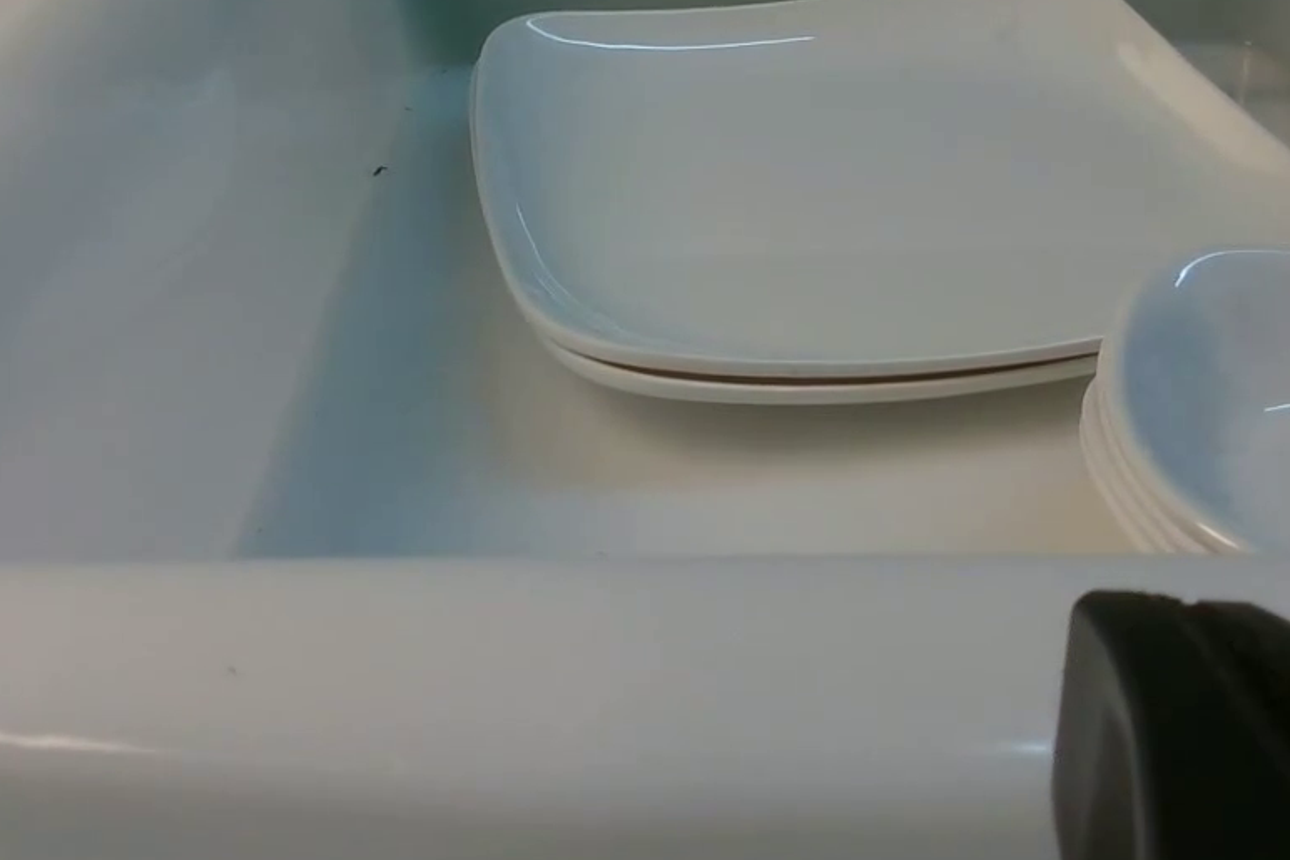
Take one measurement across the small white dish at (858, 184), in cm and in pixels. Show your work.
Physical size ≈ 23.8 cm
Edge pixels: (487, 219), (1273, 139)
Apparent size = √((1273 − 487)² + (219 − 139)²) = 790 px
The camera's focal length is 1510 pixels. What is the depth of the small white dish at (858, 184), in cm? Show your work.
Depth = focal length × physical size / apparent size = 1510 × 23.8 / 790 = 45.5 cm
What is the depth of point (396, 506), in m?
0.38
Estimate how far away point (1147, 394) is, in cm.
33.7
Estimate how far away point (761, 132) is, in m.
0.51
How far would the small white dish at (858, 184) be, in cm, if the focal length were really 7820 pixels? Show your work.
Depth = focal length × physical size / apparent size = 7820 × 23.8 / 790 = 235.6 cm
